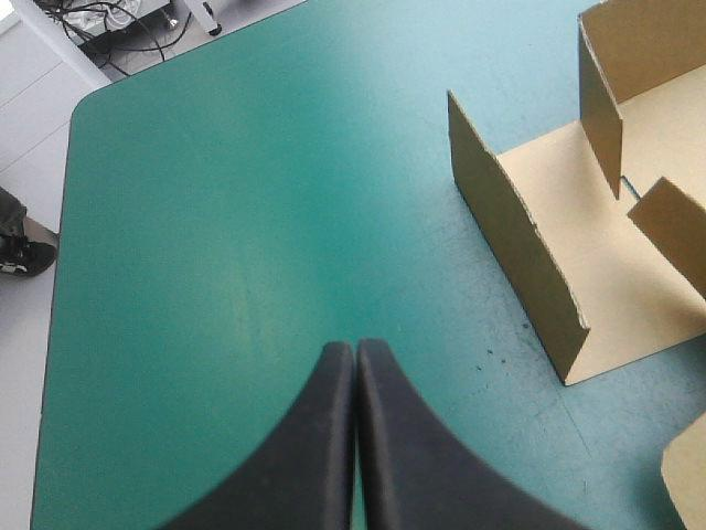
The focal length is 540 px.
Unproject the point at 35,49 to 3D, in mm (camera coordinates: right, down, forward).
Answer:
(-894, -540, 1577)

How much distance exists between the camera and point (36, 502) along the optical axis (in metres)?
0.415

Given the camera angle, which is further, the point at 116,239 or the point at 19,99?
the point at 19,99

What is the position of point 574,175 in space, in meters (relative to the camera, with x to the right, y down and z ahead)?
(0.166, -0.046, 0.405)

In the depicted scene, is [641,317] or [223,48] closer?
[641,317]

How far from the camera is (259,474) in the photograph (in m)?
0.070

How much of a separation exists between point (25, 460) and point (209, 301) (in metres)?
1.464

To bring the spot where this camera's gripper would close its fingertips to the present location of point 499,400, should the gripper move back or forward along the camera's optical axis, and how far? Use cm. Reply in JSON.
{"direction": "forward", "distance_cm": 22.9}

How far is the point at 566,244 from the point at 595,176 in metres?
0.059

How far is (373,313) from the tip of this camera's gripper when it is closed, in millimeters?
285

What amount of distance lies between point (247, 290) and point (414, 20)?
1.012 feet

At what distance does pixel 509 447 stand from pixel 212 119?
410 millimetres

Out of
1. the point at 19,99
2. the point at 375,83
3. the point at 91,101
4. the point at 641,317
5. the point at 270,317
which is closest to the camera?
the point at 641,317

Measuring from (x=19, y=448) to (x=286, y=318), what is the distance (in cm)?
155.1

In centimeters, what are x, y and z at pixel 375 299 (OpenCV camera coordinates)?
(2.0, 4.7, 40.8)

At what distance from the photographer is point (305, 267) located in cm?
44.1

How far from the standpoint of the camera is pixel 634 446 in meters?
0.315

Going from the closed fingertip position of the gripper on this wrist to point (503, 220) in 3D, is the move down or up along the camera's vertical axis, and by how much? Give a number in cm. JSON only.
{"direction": "up", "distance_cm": 4.2}

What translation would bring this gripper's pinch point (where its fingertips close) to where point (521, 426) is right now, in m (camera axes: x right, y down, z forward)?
(0.104, 0.085, 0.218)

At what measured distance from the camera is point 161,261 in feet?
1.612

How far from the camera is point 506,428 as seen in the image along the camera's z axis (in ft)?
1.114

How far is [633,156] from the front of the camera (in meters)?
0.398

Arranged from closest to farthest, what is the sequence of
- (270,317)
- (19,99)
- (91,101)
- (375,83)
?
1. (270,317)
2. (375,83)
3. (91,101)
4. (19,99)

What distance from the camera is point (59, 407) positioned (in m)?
0.451

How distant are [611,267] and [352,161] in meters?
0.222

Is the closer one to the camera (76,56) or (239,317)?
(239,317)

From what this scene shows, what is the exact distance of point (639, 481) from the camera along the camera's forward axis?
30.7cm
